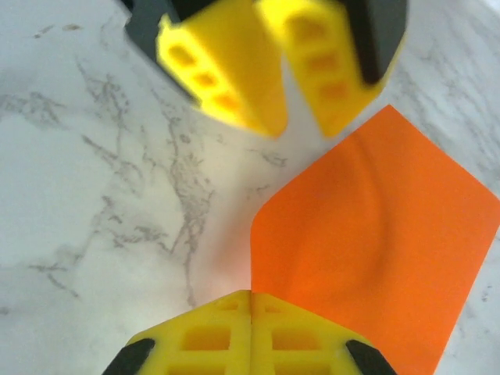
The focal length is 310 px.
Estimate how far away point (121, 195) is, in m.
0.12
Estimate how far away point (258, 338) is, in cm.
6.5
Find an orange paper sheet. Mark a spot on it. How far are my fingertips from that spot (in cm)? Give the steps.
Where the fingertips would meet: at (251, 308), depth ≈ 9.3 cm
Orange paper sheet: at (376, 240), depth ≈ 14.8 cm
Forward = object depth − fingertip depth = 14.8 − 9.3 = 5.5 cm
Right of the fingertips ≈ 6.1 cm
Down from the fingertips ≈ -1.2 cm
Straight-line distance = √(forward² + right² + down²) = √(5.5² + 6.1² + (-1.2)²) = 8.3 cm
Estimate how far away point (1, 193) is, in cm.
10.4
